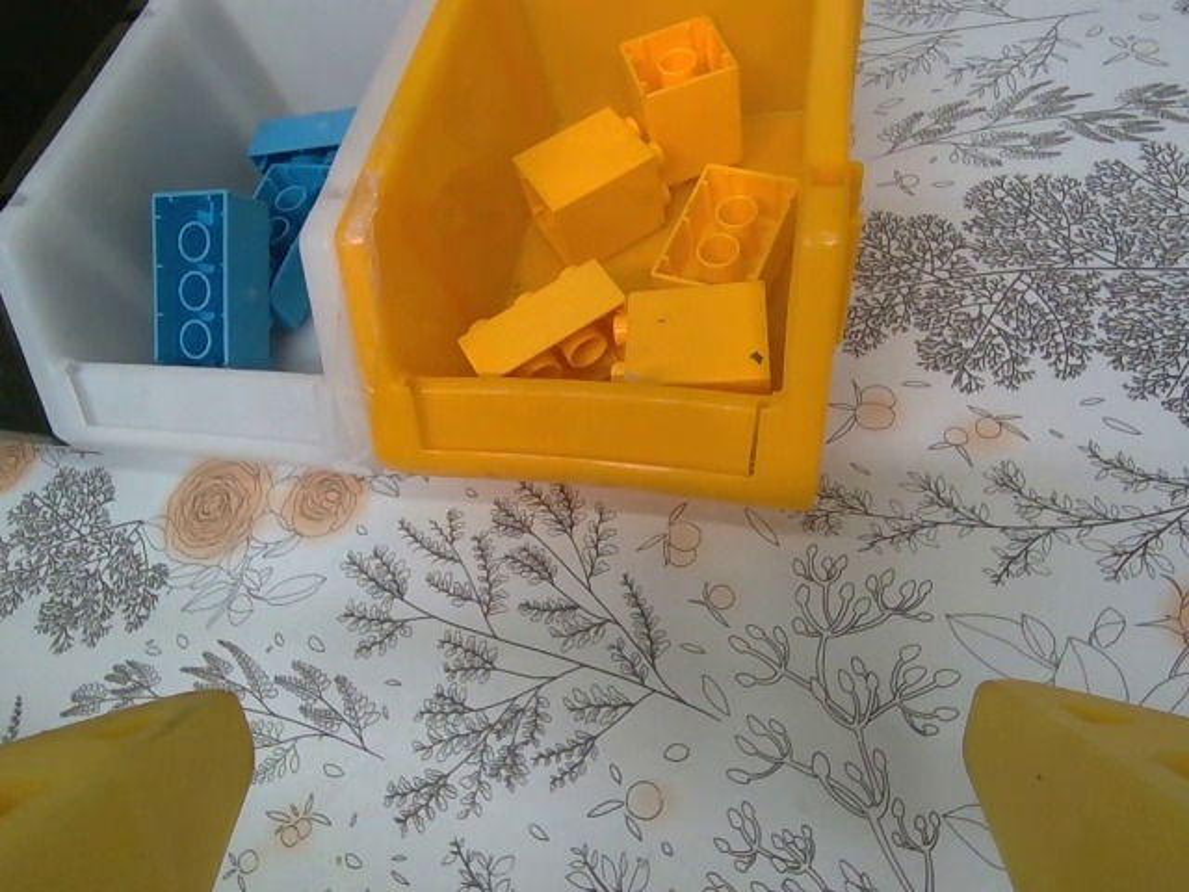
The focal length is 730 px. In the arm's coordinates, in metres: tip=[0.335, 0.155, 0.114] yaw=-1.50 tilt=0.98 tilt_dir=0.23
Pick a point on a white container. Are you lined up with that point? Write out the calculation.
White container: pixel (168, 119)
Going straight down, the gripper lands at: (698, 785)
Gap right in the picture ≈ -0.163 m
Gap up in the picture ≈ 0.214 m
Picture right, in the arm's axes = (cos(yaw), sin(yaw)) = (cos(-1.50), sin(-1.50)) = (0.071, -0.997)
Picture up, in the arm's axes = (-sin(yaw), cos(yaw)) = (0.997, 0.071)
Move = gap right × picture right + gap up × picture up = -0.163 × (0.071, -0.997) + 0.214 × (0.997, 0.071) = (0.202, 0.178) m
New position = tip + move = (0.335, 0.155) + (0.202, 0.178) = (0.537, 0.333) m
Length of the move = √(0.202² + 0.178²) = 0.269 m
Lined up (within 0.02 m)? 0.269 ≥ 0.02, so no
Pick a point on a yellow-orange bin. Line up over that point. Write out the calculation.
Yellow-orange bin: pixel (439, 240)
Going straight down, the gripper lands at: (698, 785)
Gap right in the picture ≈ -0.056 m
Gap up in the picture ≈ 0.140 m
Picture right, in the arm's axes = (cos(yaw), sin(yaw)) = (cos(-1.50), sin(-1.50)) = (0.071, -0.997)
Picture up, in the arm's axes = (-sin(yaw), cos(yaw)) = (0.997, 0.071)
Move = gap right × picture right + gap up × picture up = -0.056 × (0.071, -0.997) + 0.140 × (0.997, 0.071) = (0.136, 0.066) m
New position = tip + move = (0.335, 0.155) + (0.136, 0.066) = (0.471, 0.221) m
Length of the move = √(0.136² + 0.066²) = 0.151 m
Lined up before the move (within 0.02 m)? 0.151 ≥ 0.02, so no
